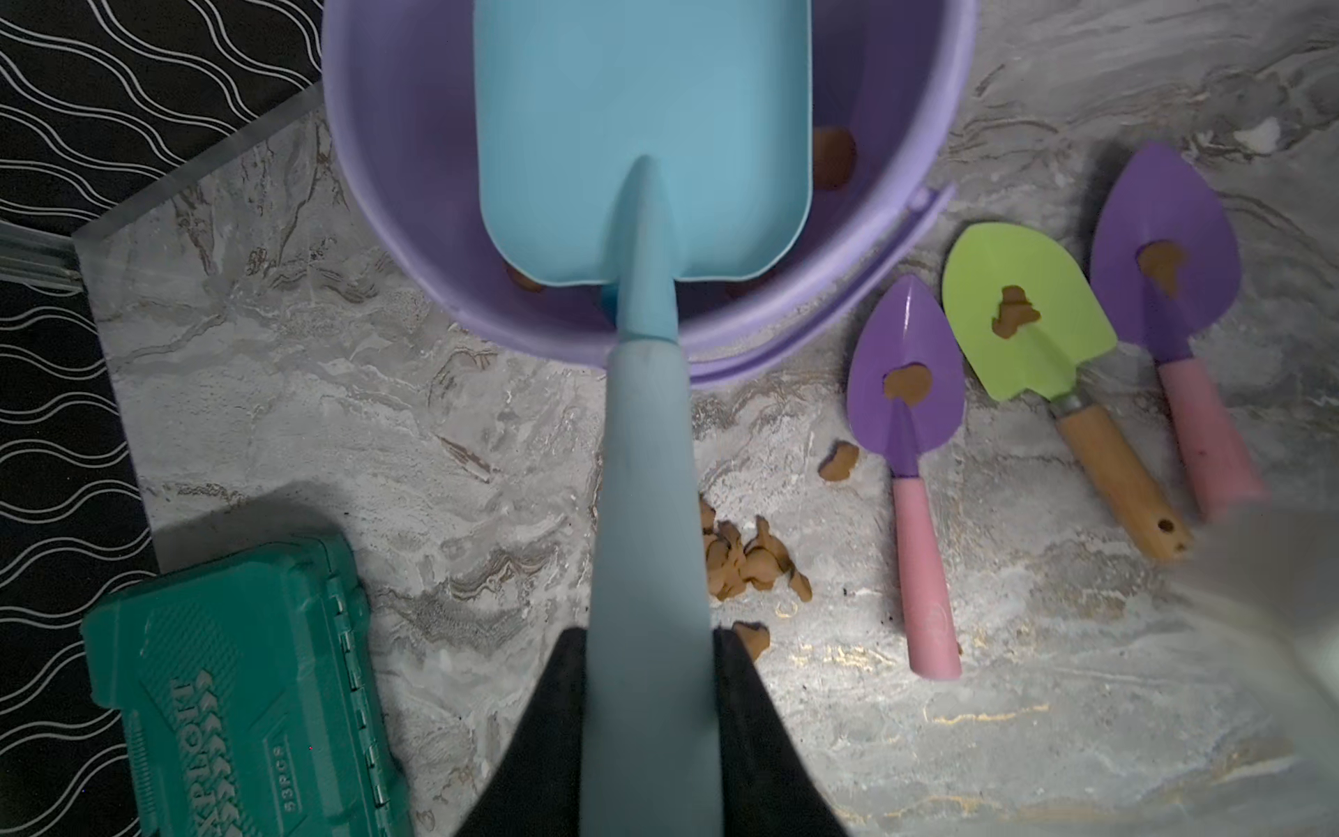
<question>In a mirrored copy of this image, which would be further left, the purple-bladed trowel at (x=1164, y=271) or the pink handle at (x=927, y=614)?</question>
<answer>The purple-bladed trowel.</answer>
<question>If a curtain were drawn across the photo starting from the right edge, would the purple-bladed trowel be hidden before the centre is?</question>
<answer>Yes.</answer>
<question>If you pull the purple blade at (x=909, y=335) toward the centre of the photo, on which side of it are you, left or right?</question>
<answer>Left.</answer>
